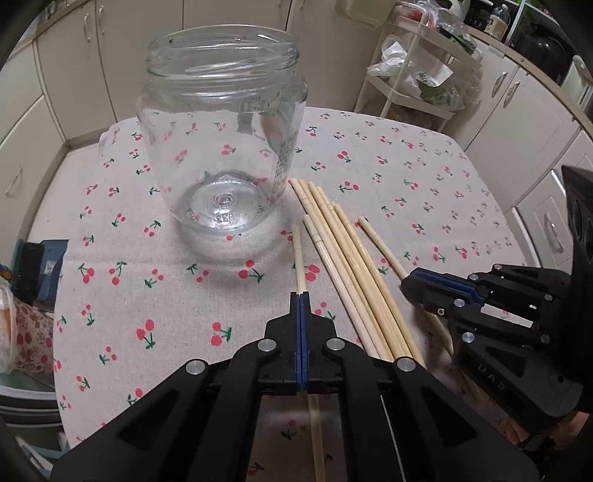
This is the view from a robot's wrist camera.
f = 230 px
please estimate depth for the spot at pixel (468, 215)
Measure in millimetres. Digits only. 209
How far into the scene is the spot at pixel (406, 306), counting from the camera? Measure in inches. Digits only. 5.7
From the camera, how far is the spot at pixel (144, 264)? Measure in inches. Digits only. 4.9
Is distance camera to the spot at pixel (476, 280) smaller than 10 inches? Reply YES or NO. YES
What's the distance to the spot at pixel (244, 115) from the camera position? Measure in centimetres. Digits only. 7.6
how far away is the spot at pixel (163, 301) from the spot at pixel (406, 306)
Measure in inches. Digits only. 6.3
